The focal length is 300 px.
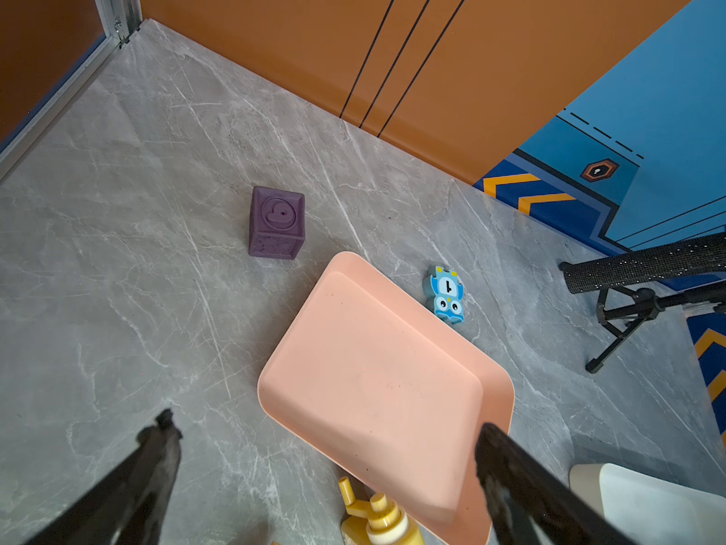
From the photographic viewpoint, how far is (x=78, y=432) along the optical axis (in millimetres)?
226

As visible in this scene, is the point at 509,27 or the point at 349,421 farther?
the point at 509,27

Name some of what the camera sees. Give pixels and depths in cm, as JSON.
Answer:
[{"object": "dark purple cube", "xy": [277, 221], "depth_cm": 31.3}]

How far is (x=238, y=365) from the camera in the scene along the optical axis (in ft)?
0.972

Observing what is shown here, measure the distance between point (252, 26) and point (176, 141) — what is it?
0.192 m

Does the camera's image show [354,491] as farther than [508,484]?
Yes

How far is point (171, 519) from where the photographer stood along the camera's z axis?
9.31 inches

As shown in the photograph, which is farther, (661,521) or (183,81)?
(661,521)

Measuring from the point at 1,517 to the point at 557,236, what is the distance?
2.570 feet

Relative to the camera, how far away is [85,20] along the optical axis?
355 millimetres

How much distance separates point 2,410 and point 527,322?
605 millimetres

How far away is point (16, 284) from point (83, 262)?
50 millimetres

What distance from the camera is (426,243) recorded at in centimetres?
46.5

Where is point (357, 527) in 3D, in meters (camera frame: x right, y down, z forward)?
(-0.007, 0.212, 0.275)

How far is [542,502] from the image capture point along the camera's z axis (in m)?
0.076

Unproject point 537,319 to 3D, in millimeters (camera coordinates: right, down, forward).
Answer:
(269, 68, 511)

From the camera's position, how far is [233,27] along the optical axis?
1.330 feet

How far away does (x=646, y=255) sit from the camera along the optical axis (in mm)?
416
